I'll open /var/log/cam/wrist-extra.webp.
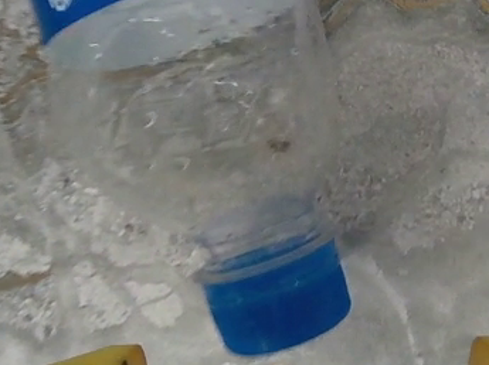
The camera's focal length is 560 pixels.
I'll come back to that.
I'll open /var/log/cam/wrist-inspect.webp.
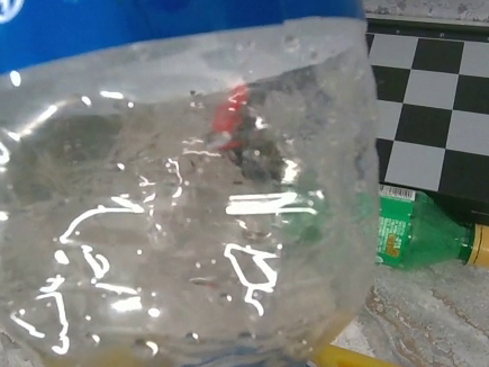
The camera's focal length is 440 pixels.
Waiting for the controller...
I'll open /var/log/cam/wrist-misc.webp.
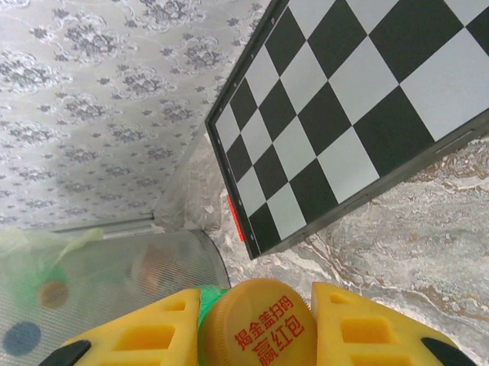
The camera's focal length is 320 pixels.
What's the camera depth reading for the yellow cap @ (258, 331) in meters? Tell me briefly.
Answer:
The estimated depth of the yellow cap @ (258, 331) from the camera is 0.073 m.
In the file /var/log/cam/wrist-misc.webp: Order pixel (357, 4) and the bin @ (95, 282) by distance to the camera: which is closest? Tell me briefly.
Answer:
Comparing pixel (357, 4) with the bin @ (95, 282), the nearer to the camera is pixel (357, 4).
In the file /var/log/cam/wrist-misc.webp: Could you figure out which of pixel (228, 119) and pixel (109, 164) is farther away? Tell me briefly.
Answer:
Of pixel (228, 119) and pixel (109, 164), the camera is farther from pixel (109, 164).
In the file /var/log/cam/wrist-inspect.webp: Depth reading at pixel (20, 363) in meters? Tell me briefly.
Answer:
In camera coordinates, pixel (20, 363) has a depth of 0.372 m.
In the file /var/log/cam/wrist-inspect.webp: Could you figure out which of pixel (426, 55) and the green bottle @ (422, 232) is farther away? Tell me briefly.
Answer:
Of pixel (426, 55) and the green bottle @ (422, 232), the camera is farther from pixel (426, 55).
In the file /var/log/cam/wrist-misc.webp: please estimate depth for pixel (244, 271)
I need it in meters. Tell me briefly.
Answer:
Seen from the camera, pixel (244, 271) lies at a depth of 0.428 m.
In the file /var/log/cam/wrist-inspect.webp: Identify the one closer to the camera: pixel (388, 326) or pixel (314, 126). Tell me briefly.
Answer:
Looking at pixel (388, 326) and pixel (314, 126), the camera sits closer to pixel (314, 126).
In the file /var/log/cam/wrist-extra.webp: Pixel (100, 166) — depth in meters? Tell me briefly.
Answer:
The distance from the camera to pixel (100, 166) is 0.109 m.
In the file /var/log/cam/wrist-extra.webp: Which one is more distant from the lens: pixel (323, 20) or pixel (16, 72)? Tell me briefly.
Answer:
Depth comparison of pixel (323, 20) and pixel (16, 72): the farther is pixel (16, 72).
